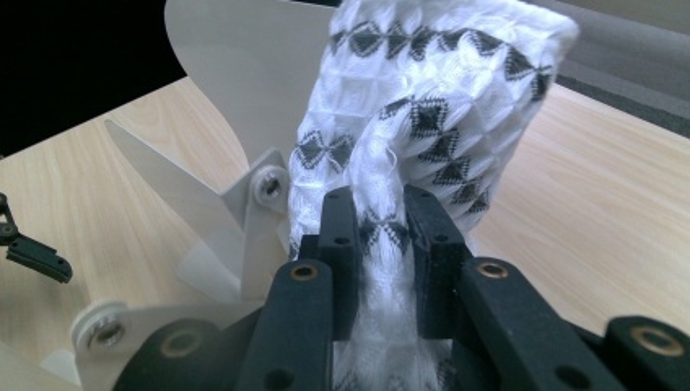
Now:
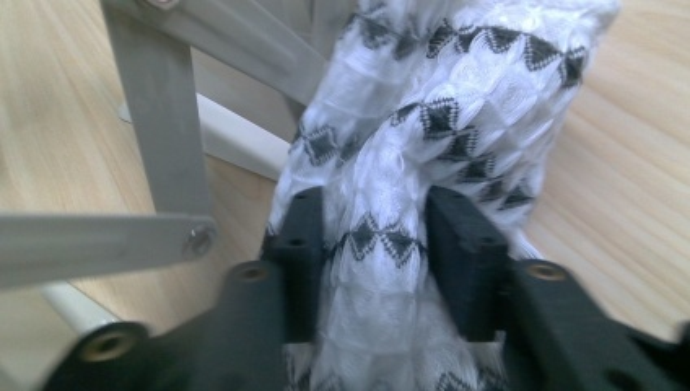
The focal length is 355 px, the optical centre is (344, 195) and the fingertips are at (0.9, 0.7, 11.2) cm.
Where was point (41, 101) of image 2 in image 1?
[117, 255]
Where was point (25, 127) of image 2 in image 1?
[105, 276]
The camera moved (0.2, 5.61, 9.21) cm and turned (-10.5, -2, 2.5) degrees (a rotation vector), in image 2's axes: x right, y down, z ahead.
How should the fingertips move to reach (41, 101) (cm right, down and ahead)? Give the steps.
In image 1: (117, 255)
Lens distortion: small
Corrected for the turn = (117, 255) rotated by (10.5, 2, -2.5) degrees = (139, 198)
Disparity in x = 139 - 41 = 98 px
Pixels from centre = 139 - 344 = -205 px
Depth = (focal length * move right - pixels from centre * move ahead) / disparity = (355 * 0.2 - (-205) * 9.21) / 98 = (71 - (-1888.05)) / 98 = 1959.05 / 98 = 20.0 cm
Right of the camera ≈ -17.3 cm
Down from the camera ≈ -5.3 cm
From the fingertips = (right, down, depth) - fingertips = (-17.3, -5.3, 20.0) - (0.9, 0.7, 11.2) = (-18.2, -6.0, 8.8) cm
Between the fingers? no
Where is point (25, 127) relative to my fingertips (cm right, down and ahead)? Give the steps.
In image 1: (105, 276)
Lens distortion: small
Corrected for the turn = (105, 276) rotated by (10.5, 2, -2.5) degrees = (131, 218)
Disparity in x = 131 - 25 = 106 px
Pixels from centre = 131 - 344 = -213 px
Depth = (focal length * move right - pixels from centre * move ahead) / disparity = (355 * 0.2 - (-213) * 9.21) / 106 = (71 - (-1961.73)) / 106 = 2032.73 / 106 = 19.2 cm
Right of the camera = (x - centre x) * depth / focal length = (25 - 344) * 19.2 / 355 = -17.3 cm
Down from the camera = (y - centre y) * depth / focal length = (127 - 195) * 19.2 / 355 = -3.7 cm
From the fingertips = (right, down, depth) - fingertips = (-17.3, -3.7, 19.2) - (0.9, 0.7, 11.2) = (-18.2, -4.4, 8.0) cm
Between the fingers? no
